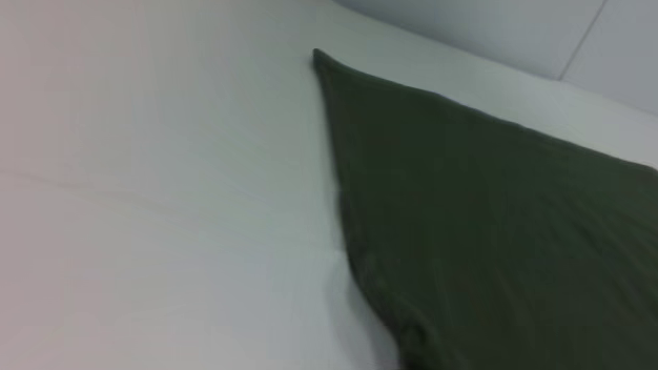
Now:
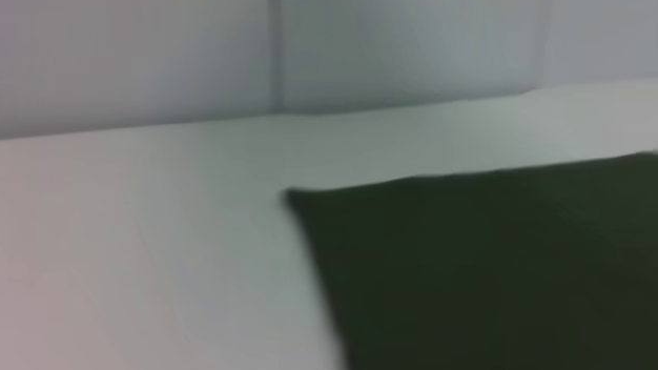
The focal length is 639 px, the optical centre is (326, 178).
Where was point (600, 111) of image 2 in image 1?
[617, 122]
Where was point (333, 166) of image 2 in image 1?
[364, 57]
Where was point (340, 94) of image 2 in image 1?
[389, 2]
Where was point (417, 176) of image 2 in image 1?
[440, 97]
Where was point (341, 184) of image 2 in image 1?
[367, 74]
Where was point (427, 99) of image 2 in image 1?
[466, 44]
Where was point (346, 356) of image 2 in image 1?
[337, 196]
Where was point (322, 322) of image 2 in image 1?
[322, 164]
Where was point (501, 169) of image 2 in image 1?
[517, 125]
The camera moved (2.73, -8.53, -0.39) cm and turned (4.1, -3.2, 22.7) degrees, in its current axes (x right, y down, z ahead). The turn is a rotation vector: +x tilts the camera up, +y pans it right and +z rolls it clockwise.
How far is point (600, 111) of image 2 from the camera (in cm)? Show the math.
In image 1: (617, 122)
Lens distortion: small
Corrected for the turn = (617, 122) rotated by (-4.1, 3.2, -22.7) degrees = (621, 49)
Disparity in y = 49 - 111 = -62 px
Pixels from centre = 49 - 178 = -129 px
Depth = (focal length * move down - pixels from centre * move ahead) / disparity = (639 * (-8.53) - (-129) * (-0.39)) / (-62) = (-5450.67 - 50.31) / (-62) = -5500.98 / (-62) = 88.7 cm
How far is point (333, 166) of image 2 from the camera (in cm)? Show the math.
In image 1: (364, 57)
Lens distortion: small
Corrected for the turn = (364, 57) rotated by (-4.1, 3.2, -22.7) degrees = (358, 90)
Disparity in y = 90 - 166 = -76 px
Pixels from centre = 90 - 178 = -88 px
Depth = (focal length * move down - pixels from centre * move ahead) / disparity = (639 * (-8.53) - (-88) * (-0.39)) / (-76) = (-5450.67 - 34.32) / (-76) = -5484.99 / (-76) = 72.2 cm
